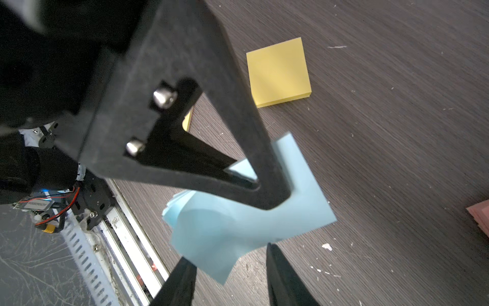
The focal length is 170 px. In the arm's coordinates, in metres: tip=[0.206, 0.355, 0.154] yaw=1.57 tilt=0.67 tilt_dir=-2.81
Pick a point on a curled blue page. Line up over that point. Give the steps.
Curled blue page: pixel (221, 228)
Where the gripper would land: (236, 252)
Error right in the picture ≈ -0.006 m
Error up in the picture ≈ 0.013 m
Picture right, in the arm's axes = (cos(yaw), sin(yaw)) = (cos(1.57), sin(1.57)) = (0.001, 1.000)
Picture up, in the arm's axes = (-sin(yaw), cos(yaw)) = (-1.000, 0.001)
Move = error right × picture right + error up × picture up = -0.006 × (0.001, 1.000) + 0.013 × (-1.000, 0.001) = (-0.013, -0.006) m
Target = tip + move = (0.206, 0.355) + (-0.013, -0.006) = (0.193, 0.349) m
Length of the move = √((-0.013)² + (-0.006)²) = 0.014 m
Lined up already (within 0.02 m)? 0.014 < 0.02, so yes
